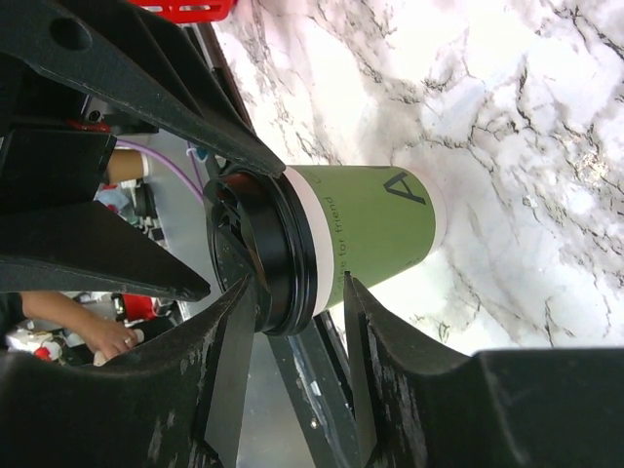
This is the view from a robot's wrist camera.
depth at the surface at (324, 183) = 18.1 centimeters
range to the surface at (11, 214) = 15.5 centimeters
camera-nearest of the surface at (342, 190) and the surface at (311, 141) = the surface at (342, 190)
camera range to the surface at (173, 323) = 106.4 centimeters
